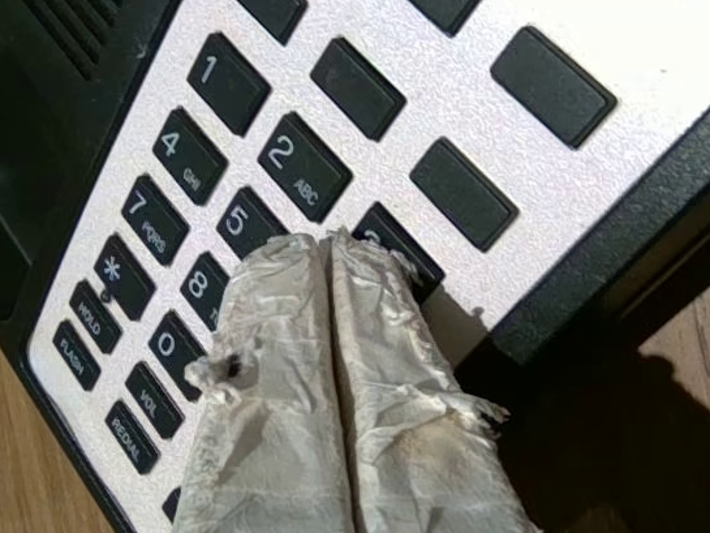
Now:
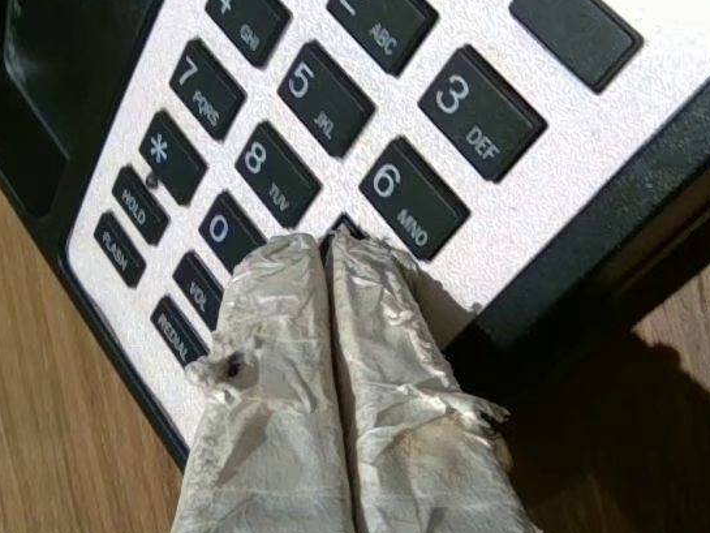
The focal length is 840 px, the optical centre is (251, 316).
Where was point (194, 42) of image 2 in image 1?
[143, 178]
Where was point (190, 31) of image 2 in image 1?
[140, 168]
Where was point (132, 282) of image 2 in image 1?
[88, 385]
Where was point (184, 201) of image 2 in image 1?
[135, 316]
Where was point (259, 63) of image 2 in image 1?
[200, 202]
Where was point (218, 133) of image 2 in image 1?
[164, 259]
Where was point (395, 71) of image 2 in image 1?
[316, 221]
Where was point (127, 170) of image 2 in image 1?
[83, 284]
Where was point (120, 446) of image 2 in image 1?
[79, 530]
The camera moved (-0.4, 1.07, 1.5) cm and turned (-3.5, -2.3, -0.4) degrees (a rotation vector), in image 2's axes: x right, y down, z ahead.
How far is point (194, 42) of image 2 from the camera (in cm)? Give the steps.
Match in image 1: (143, 178)
Lens distortion: small
Corrected for the turn = (143, 178) rotated by (3.5, 2.3, 0.4) degrees = (177, 125)
Disparity in y = 125 - 42 = 83 px
Pixels from centre = 125 - 316 = -191 px
Depth = (focal length · move down - pixels from centre · move ahead) / disparity = (840 · 1.07 - (-191) · 1.5) / 83 = (898.8 - (-286.5)) / 83 = 1185.3 / 83 = 14.3 cm
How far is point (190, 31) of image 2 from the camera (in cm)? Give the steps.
Match in image 1: (140, 168)
Lens distortion: small
Corrected for the turn = (140, 168) rotated by (3.5, 2.3, 0.4) degrees = (174, 115)
Disparity in y = 115 - 31 = 84 px
Pixels from centre = 115 - 316 = -201 px
Depth = (focal length · move down - pixels from centre · move ahead) / disparity = (840 · 1.07 - (-201) · 1.5) / 84 = (898.8 - (-301.5)) / 84 = 1200.3 / 84 = 14.3 cm
